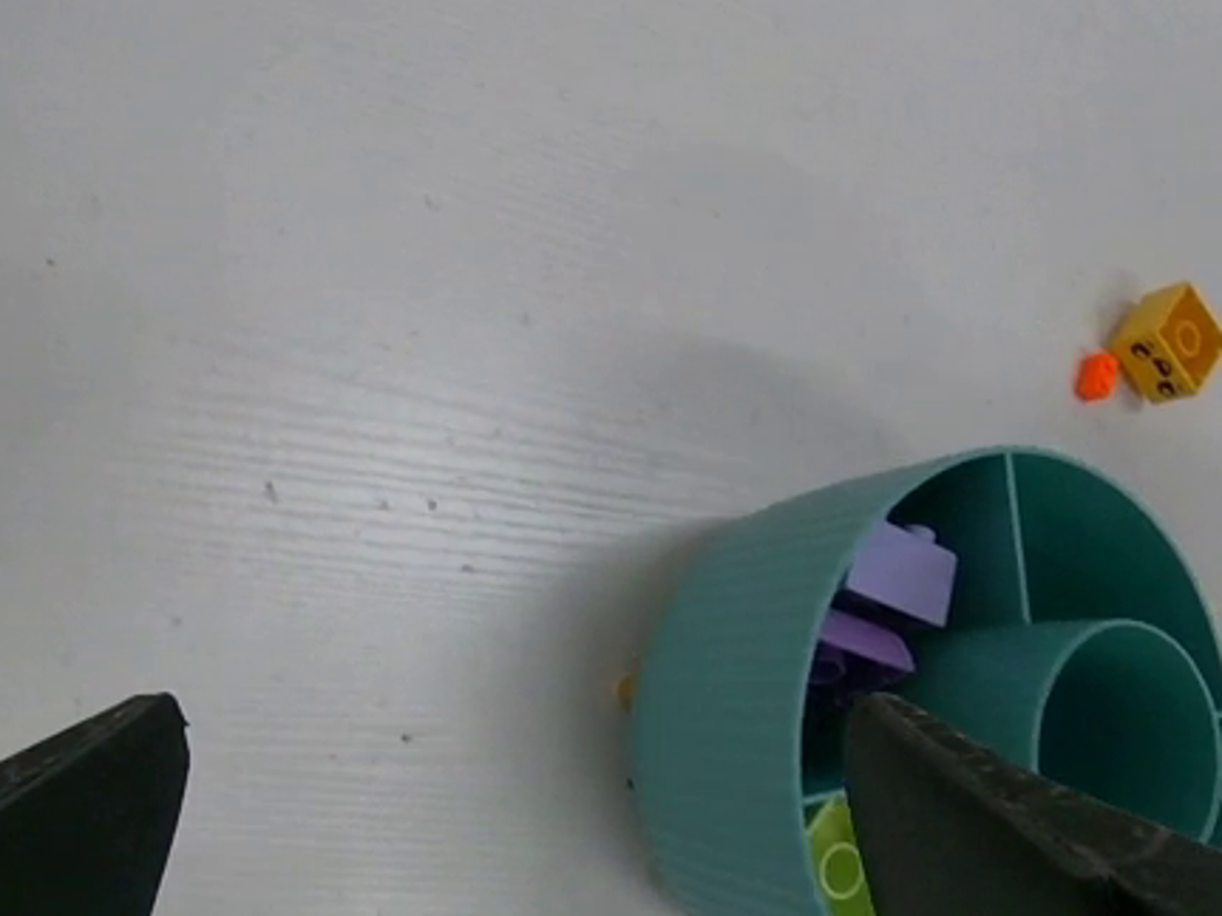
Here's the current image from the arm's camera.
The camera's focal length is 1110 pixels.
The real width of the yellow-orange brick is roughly 4.2 centimeters.
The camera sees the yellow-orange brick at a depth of 41.5 centimeters.
